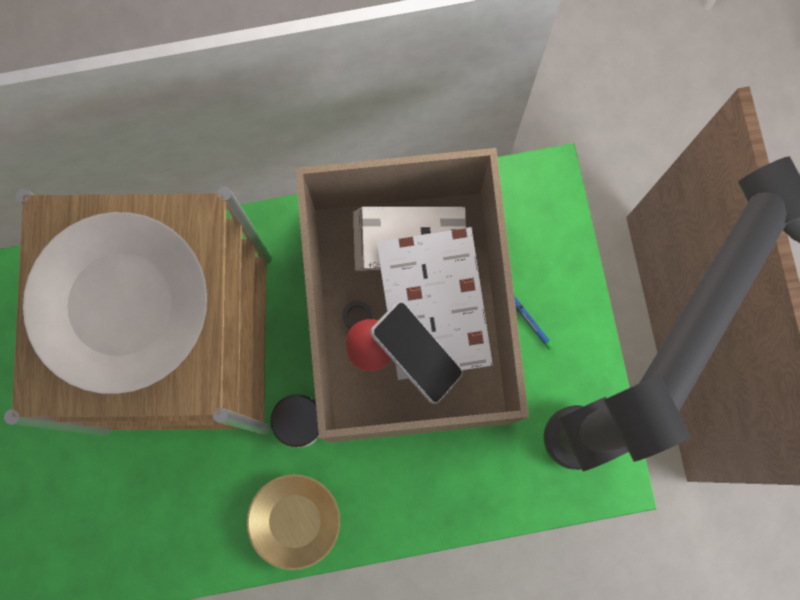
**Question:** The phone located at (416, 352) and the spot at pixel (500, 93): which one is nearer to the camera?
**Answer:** the phone located at (416, 352)

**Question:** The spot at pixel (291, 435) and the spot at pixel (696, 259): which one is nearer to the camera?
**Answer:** the spot at pixel (291, 435)

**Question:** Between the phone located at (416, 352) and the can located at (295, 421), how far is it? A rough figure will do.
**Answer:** ~0.3 meters

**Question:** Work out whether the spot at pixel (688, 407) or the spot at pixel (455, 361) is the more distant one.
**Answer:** the spot at pixel (688, 407)

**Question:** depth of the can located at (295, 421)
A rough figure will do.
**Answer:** ~1.7 meters

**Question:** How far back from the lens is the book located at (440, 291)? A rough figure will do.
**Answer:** ~1.6 meters

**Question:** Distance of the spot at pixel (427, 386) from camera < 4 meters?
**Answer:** yes

